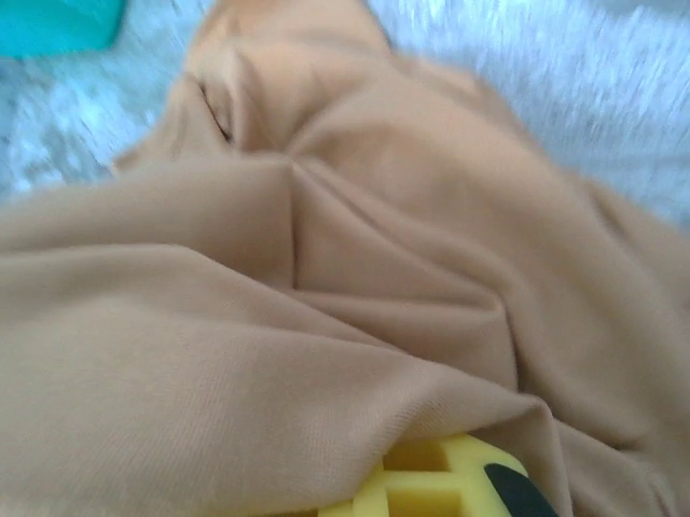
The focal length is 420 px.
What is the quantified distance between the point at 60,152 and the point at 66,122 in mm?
30

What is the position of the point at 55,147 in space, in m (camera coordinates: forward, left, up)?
(0.421, 0.294, 0.113)

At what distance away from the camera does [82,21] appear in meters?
0.335

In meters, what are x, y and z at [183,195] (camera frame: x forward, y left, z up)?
(0.096, 0.037, 0.015)

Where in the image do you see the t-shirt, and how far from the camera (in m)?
[323,270], 0.114 m

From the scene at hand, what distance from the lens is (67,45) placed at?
381 millimetres

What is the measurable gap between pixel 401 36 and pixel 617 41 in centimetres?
8.3

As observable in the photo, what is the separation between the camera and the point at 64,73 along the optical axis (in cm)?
43.5

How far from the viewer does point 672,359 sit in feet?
0.288

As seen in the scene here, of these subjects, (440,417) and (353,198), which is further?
(353,198)

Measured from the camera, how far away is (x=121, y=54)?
1.159ft

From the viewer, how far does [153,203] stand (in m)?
0.093

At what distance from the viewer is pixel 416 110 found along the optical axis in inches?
4.82

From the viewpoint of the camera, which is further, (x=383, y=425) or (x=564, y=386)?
(x=564, y=386)

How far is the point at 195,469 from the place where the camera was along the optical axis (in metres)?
0.050

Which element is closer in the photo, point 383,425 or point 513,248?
point 383,425
